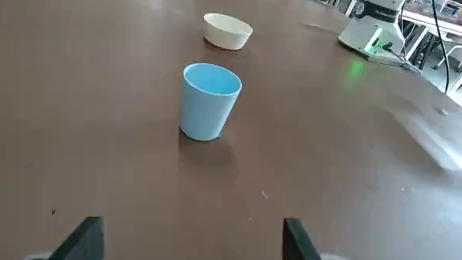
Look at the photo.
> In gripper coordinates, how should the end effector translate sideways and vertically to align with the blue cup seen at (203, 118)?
You'd move 0.5 centimeters to the left and 2.6 centimeters up.
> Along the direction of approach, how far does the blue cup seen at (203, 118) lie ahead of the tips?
The blue cup seen at (203, 118): 23.5 centimeters.
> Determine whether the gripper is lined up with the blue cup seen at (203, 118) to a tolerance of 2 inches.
yes
